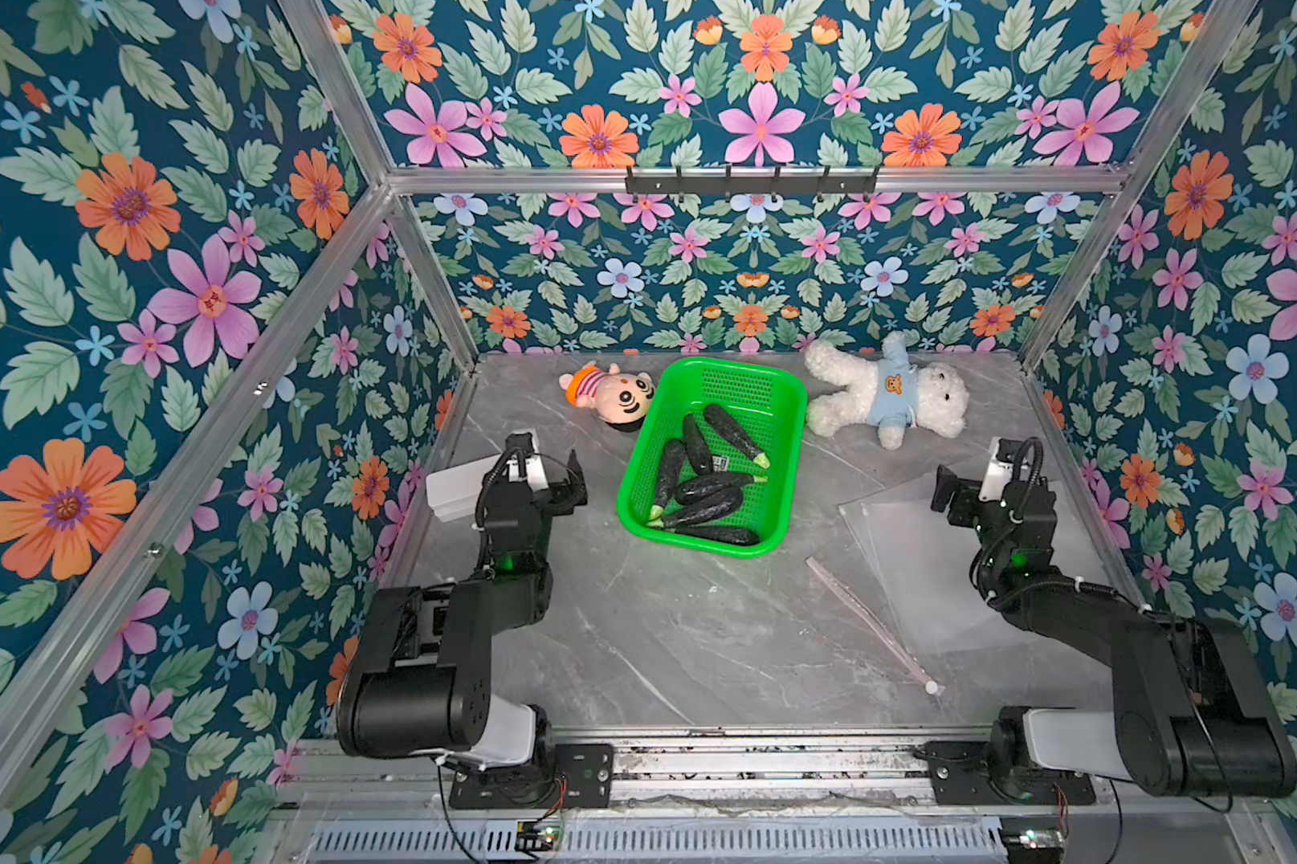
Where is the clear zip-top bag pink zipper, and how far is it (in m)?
(888, 636), 0.861 m
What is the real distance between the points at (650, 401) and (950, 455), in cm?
55.1
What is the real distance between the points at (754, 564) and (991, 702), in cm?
37.6
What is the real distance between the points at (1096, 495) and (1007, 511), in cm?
49.7
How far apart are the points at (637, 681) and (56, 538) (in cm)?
62.0
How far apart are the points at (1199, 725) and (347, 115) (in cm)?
119.5
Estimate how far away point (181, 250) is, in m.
0.621
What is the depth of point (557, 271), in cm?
110.4
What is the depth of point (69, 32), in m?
0.515
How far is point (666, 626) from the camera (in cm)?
87.7
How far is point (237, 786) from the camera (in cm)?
68.7
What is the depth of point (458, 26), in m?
0.787
